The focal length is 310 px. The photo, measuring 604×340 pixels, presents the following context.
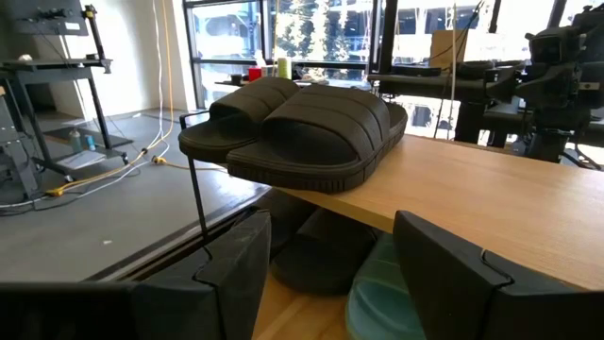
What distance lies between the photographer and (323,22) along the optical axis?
346.4cm

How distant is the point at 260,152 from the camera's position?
0.803 ft

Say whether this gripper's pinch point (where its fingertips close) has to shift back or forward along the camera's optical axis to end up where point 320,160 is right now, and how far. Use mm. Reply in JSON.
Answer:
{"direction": "forward", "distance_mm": 126}

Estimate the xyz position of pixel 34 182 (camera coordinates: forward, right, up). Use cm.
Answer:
(256.9, -229.8, -8.4)

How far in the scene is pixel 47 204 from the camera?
7.782ft

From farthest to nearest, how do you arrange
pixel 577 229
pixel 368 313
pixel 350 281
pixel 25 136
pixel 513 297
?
1. pixel 25 136
2. pixel 350 281
3. pixel 368 313
4. pixel 577 229
5. pixel 513 297

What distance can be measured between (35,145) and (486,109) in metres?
3.64

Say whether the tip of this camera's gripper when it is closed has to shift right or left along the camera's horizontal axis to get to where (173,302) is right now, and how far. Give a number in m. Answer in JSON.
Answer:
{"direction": "left", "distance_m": 0.030}

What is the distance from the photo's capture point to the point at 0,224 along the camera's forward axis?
6.889 feet

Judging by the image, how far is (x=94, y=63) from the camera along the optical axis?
8.934 feet

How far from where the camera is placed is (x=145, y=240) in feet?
6.32

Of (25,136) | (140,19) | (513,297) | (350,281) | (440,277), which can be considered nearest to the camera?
(513,297)

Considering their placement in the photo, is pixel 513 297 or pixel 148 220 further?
pixel 148 220

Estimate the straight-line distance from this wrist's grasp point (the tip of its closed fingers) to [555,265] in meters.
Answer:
0.14

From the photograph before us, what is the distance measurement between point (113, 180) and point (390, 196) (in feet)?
10.21

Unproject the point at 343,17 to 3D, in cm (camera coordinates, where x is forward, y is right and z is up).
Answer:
(332.3, 43.0, 169.8)

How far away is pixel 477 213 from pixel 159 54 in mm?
5062

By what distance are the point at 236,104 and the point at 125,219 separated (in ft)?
7.38

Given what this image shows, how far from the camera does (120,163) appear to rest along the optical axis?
3.05m

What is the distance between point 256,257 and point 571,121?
2.337ft

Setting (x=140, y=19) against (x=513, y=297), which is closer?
(x=513, y=297)

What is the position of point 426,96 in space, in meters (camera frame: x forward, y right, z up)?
(1.039, 0.415, 0.259)

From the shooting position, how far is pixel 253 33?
158.63 inches

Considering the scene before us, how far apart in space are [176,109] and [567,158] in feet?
16.14

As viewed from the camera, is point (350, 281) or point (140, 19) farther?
point (140, 19)

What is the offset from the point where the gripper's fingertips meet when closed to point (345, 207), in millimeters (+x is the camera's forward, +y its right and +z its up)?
(117, 20, -6)

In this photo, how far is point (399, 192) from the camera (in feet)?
0.78
